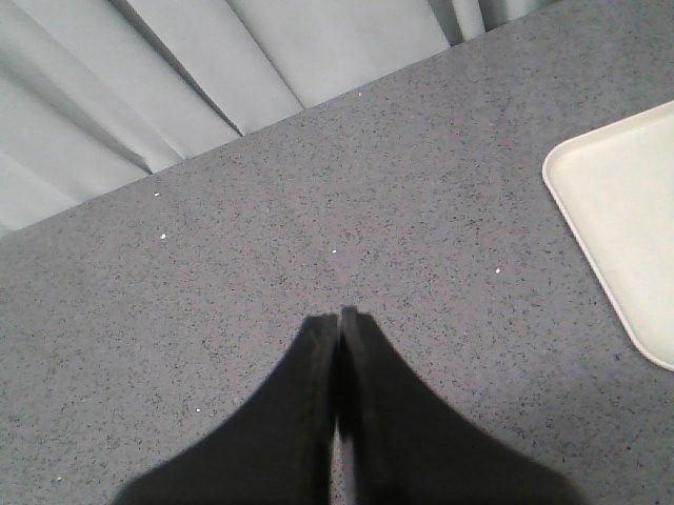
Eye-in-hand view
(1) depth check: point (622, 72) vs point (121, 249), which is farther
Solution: Point (121, 249).
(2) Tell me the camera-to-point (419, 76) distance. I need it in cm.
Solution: 60.1 cm.
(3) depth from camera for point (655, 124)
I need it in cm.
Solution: 44.7 cm.
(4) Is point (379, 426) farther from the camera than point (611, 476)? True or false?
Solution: False.
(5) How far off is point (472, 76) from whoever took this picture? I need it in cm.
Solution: 56.9 cm.
